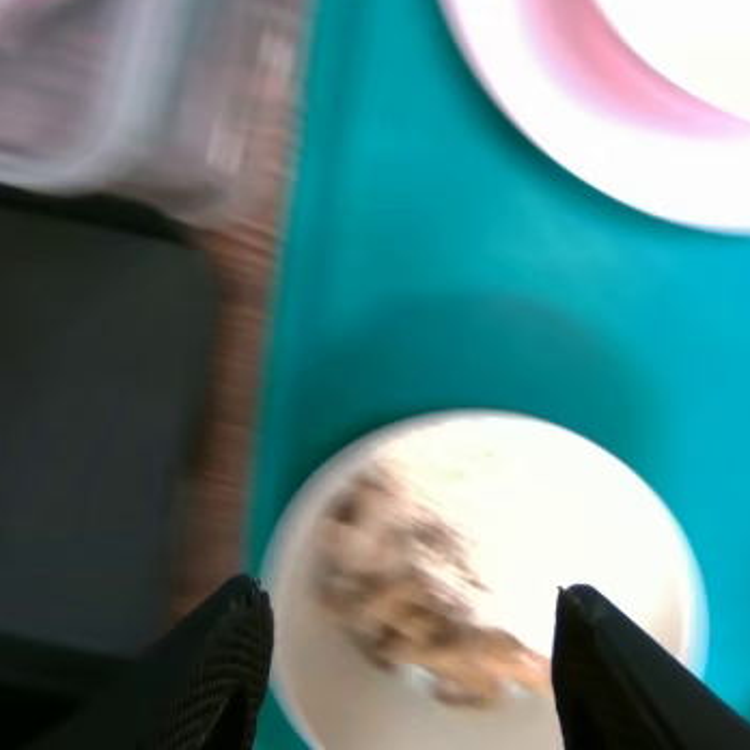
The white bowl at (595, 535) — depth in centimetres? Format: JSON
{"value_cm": 21.5}
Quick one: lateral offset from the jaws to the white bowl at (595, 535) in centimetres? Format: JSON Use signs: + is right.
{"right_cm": 5.7}
